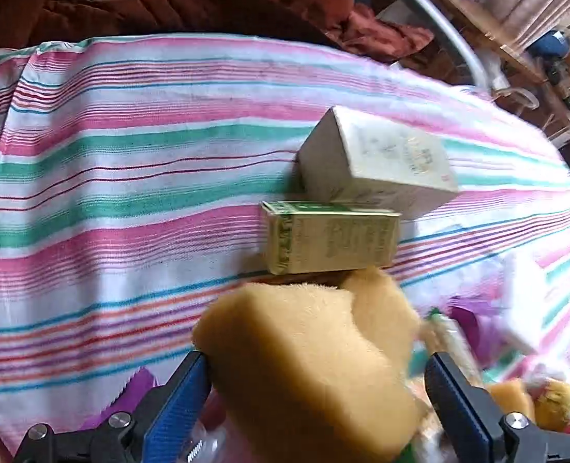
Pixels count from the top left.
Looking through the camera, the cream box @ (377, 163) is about 17.1 centimetres away.
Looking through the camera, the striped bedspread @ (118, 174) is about 16.3 centimetres away.
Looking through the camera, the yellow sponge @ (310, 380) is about 8.7 centimetres away.
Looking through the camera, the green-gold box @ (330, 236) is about 15.9 centimetres away.
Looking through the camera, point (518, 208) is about 31.5 centimetres away.
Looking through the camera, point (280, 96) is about 23.4 centimetres away.
